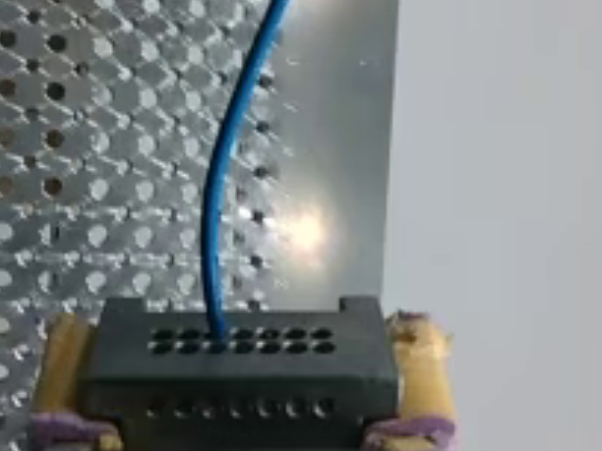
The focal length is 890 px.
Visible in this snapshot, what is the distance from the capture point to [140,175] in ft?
1.237

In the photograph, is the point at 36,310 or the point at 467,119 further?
the point at 467,119

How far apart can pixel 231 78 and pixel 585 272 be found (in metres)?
0.982

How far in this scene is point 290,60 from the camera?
1.287 ft

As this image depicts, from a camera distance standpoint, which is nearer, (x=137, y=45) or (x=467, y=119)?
(x=137, y=45)

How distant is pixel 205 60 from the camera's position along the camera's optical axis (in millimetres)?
381

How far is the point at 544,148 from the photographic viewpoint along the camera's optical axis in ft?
4.038

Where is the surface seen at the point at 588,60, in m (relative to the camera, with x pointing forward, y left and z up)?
(1.235, -0.387, 0.223)

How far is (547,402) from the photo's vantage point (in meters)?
1.263

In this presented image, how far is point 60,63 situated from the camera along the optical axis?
36.3cm

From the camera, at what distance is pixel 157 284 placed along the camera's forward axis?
383 mm

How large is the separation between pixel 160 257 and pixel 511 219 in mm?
914

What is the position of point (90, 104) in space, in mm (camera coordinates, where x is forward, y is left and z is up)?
(368, 89, 51)

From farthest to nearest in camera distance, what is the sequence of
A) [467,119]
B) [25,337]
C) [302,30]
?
[467,119] > [302,30] > [25,337]

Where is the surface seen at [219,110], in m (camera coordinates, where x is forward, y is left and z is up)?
(0.386, 0.035, 0.050)

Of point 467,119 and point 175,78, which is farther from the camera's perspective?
point 467,119

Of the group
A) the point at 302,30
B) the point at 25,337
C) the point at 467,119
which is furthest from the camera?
the point at 467,119

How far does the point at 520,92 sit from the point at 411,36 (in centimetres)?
17.1

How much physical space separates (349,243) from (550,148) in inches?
35.02

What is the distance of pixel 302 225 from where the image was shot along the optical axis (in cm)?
40.1

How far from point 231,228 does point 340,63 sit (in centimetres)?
8.9

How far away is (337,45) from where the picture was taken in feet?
1.308

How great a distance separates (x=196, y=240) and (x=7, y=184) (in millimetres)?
84
